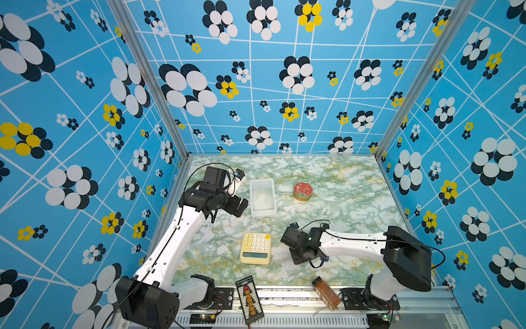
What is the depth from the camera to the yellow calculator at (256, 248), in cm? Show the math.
Edges: (241, 247), (271, 249)
Real size ~ 12.7 cm
Size in the image = sqrt((271 - 241)**2 + (249 - 247)**2) = 30 px
Focal length ~ 200 px
Distance = focal length * real size / size in the image = 200 * 12.7 / 30 = 84.7 cm
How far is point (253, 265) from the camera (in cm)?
83.1
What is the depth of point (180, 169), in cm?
122.5
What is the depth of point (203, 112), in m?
1.050
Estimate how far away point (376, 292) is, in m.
0.614
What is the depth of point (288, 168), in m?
1.160
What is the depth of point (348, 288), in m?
0.766
